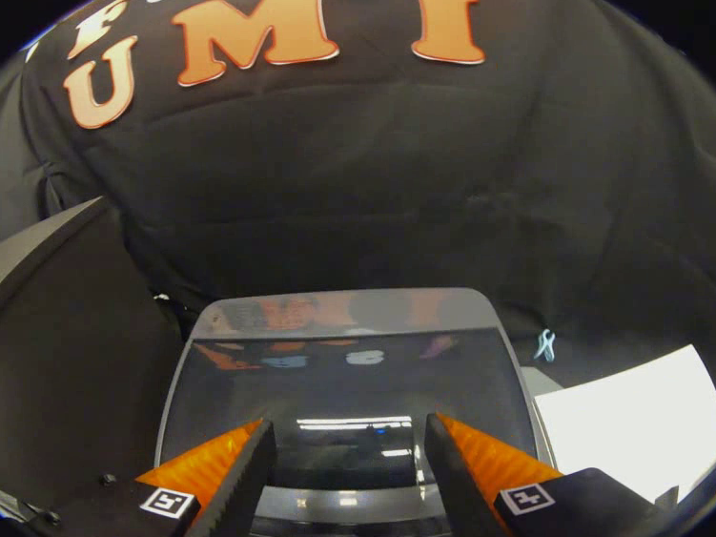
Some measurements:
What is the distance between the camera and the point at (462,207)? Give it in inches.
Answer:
Roughly 29.7 in from the viewpoint.
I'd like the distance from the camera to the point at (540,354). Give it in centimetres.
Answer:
Around 102.2 cm.
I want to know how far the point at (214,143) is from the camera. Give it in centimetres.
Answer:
64.6 cm, roughly.
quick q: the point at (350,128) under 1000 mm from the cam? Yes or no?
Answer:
yes
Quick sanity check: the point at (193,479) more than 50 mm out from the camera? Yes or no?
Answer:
yes
